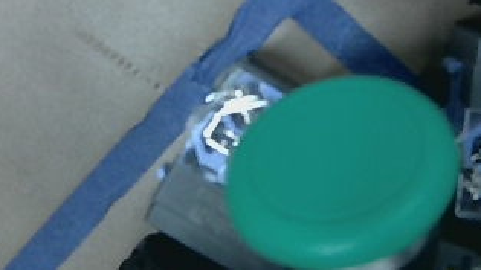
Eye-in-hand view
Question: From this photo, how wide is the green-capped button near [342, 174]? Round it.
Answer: Close to 0.04 meters.

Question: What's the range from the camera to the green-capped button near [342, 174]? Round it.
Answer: It's about 0.11 meters away.

